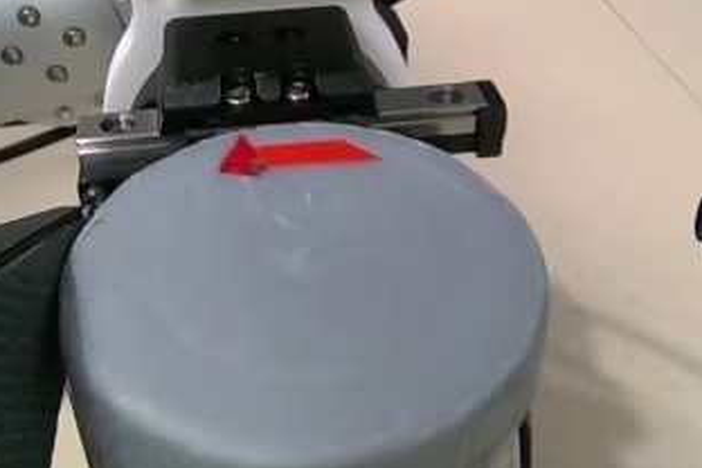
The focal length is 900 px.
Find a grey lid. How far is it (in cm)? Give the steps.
Position in the image: (304, 343)
Edges: (64, 322), (545, 322)
Apparent size = 545 - 64 = 481 px
True size ≈ 4.4 cm
Depth = focal length · true size / apparent size = 900 · 4.4 / 481 = 8.2 cm
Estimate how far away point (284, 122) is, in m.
0.146
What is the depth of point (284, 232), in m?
0.091
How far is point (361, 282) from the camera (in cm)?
8.5
